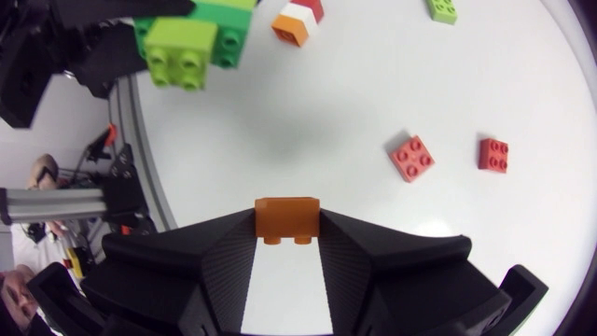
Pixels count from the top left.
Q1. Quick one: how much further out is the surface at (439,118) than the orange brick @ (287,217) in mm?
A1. about 73 millimeters

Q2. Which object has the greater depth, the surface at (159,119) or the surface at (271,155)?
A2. the surface at (159,119)

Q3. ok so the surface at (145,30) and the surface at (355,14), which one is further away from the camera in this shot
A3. the surface at (355,14)

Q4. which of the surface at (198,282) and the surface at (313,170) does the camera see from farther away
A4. the surface at (313,170)

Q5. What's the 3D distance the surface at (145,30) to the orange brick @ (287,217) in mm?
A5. about 119 millimeters

